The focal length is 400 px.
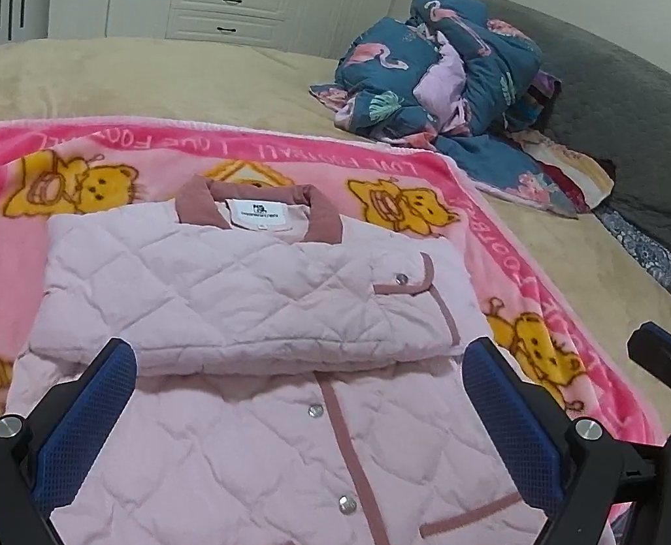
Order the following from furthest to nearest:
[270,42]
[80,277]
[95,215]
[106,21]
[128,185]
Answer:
[270,42] > [106,21] > [128,185] > [95,215] > [80,277]

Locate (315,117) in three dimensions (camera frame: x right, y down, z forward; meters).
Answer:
(-0.052, -0.428, 1.058)

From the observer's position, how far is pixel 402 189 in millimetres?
821

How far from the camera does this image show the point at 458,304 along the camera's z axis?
496mm

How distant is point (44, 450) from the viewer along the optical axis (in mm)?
60

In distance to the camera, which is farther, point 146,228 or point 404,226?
point 404,226

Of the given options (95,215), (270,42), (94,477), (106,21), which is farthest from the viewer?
(270,42)

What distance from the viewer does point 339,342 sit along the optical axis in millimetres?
381

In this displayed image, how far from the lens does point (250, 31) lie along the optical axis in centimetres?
230.0

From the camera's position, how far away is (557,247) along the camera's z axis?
2.861ft

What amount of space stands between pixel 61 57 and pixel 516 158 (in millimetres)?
1505

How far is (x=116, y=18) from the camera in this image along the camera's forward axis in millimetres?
1837

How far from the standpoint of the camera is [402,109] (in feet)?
3.30

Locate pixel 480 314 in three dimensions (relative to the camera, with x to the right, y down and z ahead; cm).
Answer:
(19.0, 5.8, 50.3)

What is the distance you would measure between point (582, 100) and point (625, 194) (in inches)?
16.94

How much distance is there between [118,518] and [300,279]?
0.941 feet

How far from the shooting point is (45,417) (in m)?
0.07

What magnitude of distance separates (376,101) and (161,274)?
0.81 meters

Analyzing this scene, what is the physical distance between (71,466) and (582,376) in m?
0.61

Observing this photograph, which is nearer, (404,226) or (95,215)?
(95,215)

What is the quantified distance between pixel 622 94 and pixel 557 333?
48.97 inches

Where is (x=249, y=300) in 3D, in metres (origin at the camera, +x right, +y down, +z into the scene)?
(-0.080, 0.027, 0.371)

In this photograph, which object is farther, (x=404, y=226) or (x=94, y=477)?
(x=404, y=226)
